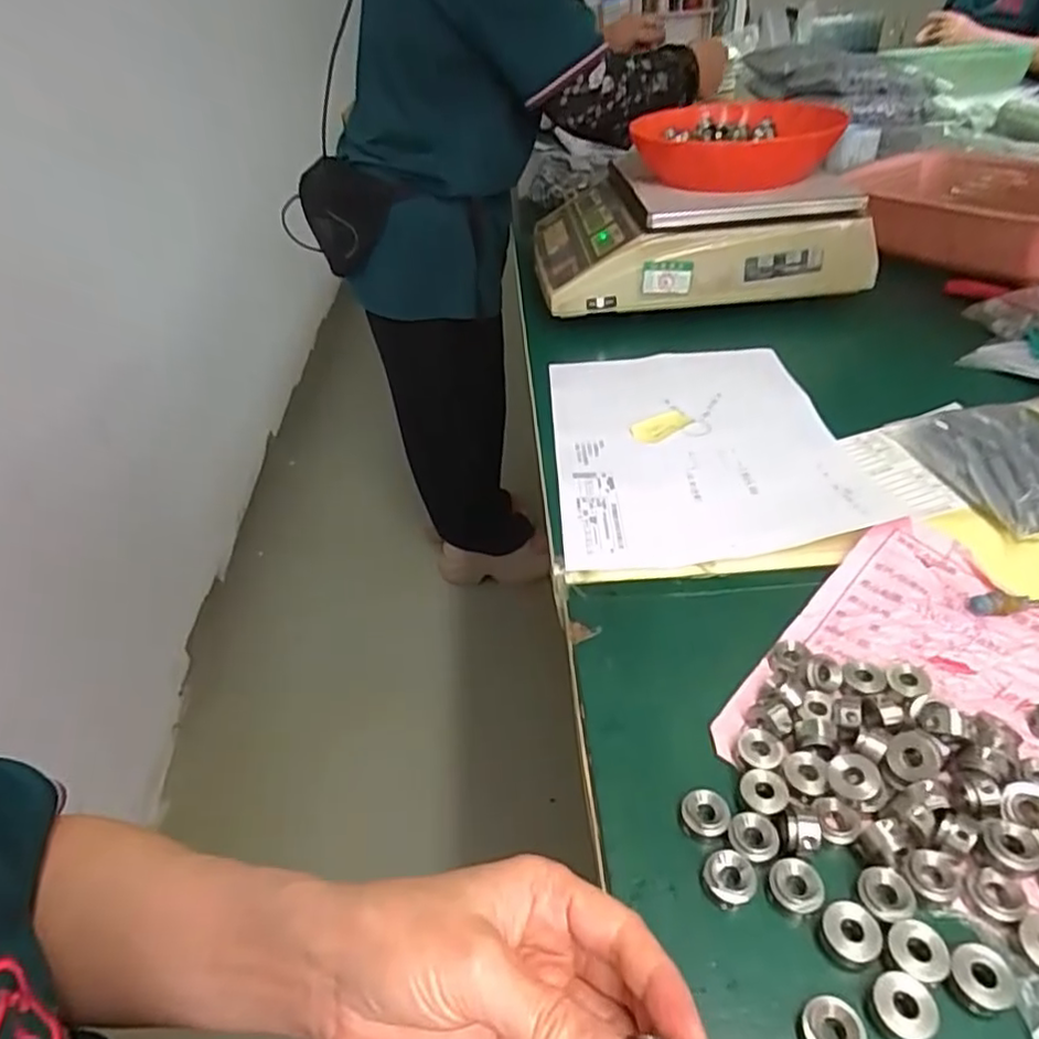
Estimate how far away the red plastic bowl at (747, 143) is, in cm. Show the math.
Edges: (629, 134), (843, 134)
Actual span ≈ 22.5 cm
Span in the image = 843 - 629 = 214 px
Focal length ≈ 680 px
Depth = focal length * actual span / span in the image = 680 * 22.5 / 214 = 71.5 cm
